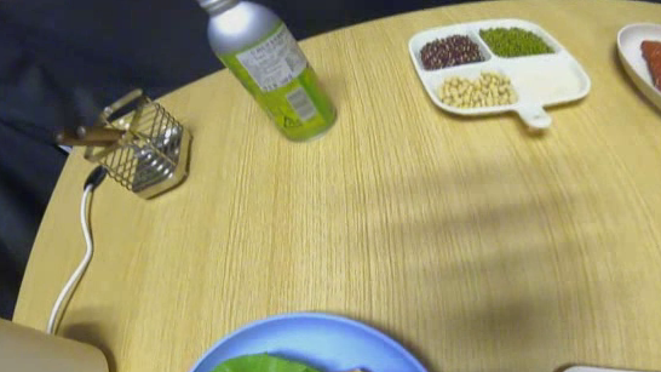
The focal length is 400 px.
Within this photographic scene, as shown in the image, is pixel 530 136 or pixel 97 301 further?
pixel 97 301

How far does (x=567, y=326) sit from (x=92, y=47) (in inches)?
34.41

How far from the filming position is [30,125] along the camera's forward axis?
74.8 cm

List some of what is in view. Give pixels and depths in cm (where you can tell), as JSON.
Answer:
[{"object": "round wooden table", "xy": [461, 227], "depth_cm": 27.6}, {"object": "silver bottle", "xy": [268, 61], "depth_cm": 30.9}, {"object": "small wire-mesh basket", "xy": [141, 147]}, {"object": "white divided dish", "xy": [500, 72], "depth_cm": 34.6}]

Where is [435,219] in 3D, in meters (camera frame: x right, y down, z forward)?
(0.078, 0.026, 0.289)

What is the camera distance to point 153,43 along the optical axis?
2.138ft

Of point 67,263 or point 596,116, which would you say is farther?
point 67,263

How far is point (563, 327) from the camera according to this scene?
20.4cm

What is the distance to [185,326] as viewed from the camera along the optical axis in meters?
0.311

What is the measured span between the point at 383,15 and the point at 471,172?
0.359 metres

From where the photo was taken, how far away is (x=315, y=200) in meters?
0.346

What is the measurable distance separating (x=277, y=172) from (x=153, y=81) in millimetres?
566

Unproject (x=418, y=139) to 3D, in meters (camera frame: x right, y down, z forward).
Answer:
(0.078, -0.049, 0.346)

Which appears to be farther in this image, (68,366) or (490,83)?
(490,83)

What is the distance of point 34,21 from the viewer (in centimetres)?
54.1

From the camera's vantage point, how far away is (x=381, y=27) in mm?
503

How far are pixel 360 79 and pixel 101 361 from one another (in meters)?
0.433

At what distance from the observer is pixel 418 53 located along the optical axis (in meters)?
0.409
